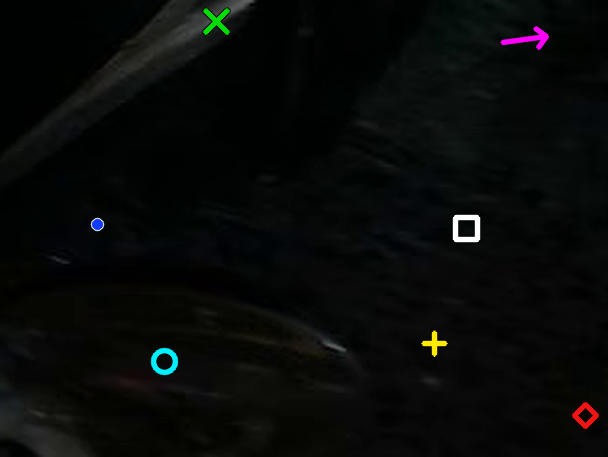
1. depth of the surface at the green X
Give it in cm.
It's about 9.0 cm away.
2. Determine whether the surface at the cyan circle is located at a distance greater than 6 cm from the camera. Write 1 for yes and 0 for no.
1
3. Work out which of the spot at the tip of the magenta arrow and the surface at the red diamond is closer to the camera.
The spot at the tip of the magenta arrow is nearer.
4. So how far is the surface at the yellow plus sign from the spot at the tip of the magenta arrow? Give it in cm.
roughly 4.7 cm
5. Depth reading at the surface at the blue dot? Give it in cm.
11.1 cm from the camera.
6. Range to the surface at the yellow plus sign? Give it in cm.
12.9 cm from the camera.
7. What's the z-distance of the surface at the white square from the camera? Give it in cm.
It's about 12.2 cm away.
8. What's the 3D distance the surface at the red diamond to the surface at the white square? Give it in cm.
I get 3.9 cm.
